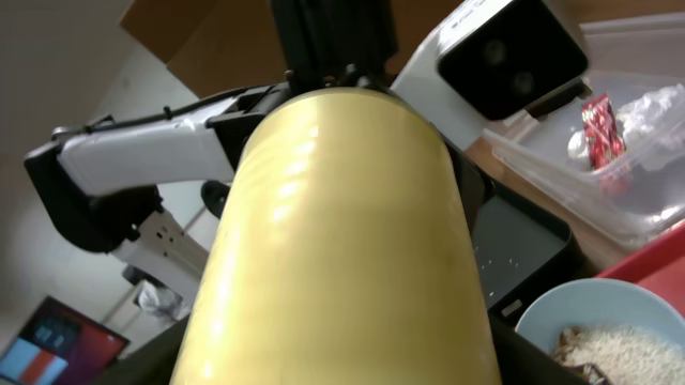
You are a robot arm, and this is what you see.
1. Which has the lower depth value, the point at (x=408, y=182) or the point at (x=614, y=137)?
the point at (x=408, y=182)
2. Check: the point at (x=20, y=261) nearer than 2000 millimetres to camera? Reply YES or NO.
NO
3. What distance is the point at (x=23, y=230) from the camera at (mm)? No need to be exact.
about 2456 millimetres
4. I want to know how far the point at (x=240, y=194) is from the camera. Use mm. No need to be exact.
about 92 millimetres
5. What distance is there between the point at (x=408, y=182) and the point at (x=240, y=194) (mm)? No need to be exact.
about 44 millimetres
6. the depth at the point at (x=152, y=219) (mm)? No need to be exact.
about 389 millimetres
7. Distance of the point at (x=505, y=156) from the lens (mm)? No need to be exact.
about 519 millimetres
